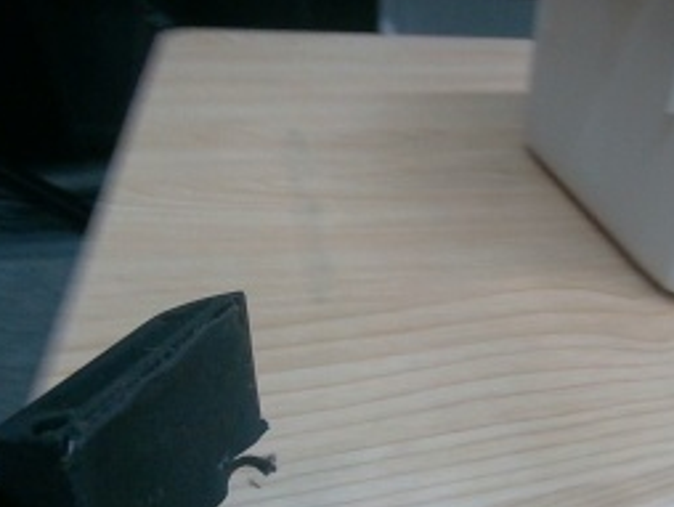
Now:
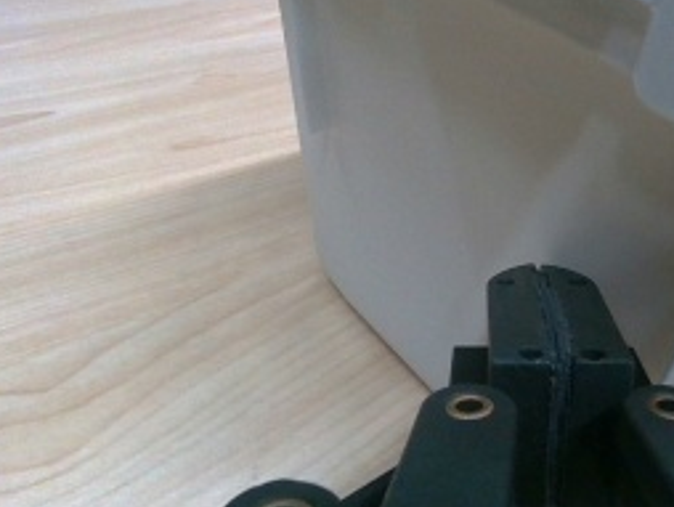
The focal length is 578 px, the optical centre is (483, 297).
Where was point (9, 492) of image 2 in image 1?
[640, 351]
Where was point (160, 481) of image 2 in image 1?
out of view
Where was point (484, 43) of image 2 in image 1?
out of view
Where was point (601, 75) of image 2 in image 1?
out of view
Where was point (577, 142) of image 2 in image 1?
out of view
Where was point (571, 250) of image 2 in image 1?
out of view
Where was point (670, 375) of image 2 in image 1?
out of view
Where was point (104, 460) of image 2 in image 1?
out of view
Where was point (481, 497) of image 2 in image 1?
on the gripper
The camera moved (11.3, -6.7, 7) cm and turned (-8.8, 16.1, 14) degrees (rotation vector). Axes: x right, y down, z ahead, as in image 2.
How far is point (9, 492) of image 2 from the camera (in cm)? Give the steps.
In image 1: (640, 351)
Lens distortion: small
Corrected for the turn = (640, 351) rotated by (8.8, -16.1, -14) degrees = (473, 243)
Parallax in x = 473 - 9 = 464 px
Pixels from centre = 473 - 483 = -10 px
Depth = (focal length · move right - pixels from centre · move ahead) / parallax = (578 · 11.3 - (-10) · 7) / 464 = (6531.4 - (-70)) / 464 = 6601.4 / 464 = 14.2 cm
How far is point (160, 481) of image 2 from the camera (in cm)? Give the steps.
In image 1: out of view, so can't triangulate
Estimated depth ≈ 14.7 cm
